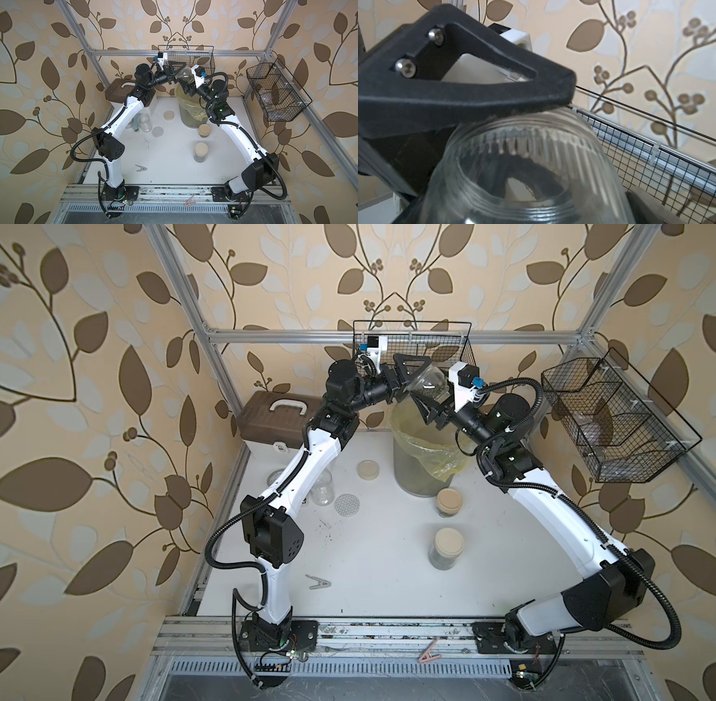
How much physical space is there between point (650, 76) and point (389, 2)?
68.5 cm

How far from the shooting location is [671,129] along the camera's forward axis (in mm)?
400

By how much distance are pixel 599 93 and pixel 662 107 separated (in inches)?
4.39

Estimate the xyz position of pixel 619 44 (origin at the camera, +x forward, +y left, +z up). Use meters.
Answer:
(0.434, -0.156, 0.123)

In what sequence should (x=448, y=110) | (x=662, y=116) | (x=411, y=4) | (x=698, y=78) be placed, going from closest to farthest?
(x=448, y=110) < (x=698, y=78) < (x=662, y=116) < (x=411, y=4)

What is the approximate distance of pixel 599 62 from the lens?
0.46 m

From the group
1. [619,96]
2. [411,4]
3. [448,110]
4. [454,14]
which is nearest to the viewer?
[448,110]

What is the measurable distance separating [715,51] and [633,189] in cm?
25.4

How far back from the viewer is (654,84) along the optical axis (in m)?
0.41

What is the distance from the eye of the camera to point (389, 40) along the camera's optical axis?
0.09 meters

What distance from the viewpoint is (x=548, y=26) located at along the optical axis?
0.52 m

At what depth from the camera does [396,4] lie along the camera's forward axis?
597 millimetres

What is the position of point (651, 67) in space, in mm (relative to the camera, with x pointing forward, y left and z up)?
(406, -199, 75)

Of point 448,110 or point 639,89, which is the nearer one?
point 448,110

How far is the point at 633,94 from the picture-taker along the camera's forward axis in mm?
431

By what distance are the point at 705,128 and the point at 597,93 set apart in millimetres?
177

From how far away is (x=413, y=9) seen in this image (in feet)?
2.09

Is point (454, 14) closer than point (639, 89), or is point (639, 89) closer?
point (454, 14)

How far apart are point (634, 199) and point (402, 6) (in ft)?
2.46

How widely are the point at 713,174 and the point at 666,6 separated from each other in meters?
0.25

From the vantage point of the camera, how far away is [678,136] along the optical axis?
39.7 centimetres

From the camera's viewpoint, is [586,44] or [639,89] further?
[586,44]

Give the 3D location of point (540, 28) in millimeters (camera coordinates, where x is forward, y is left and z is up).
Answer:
(539, -8, 195)
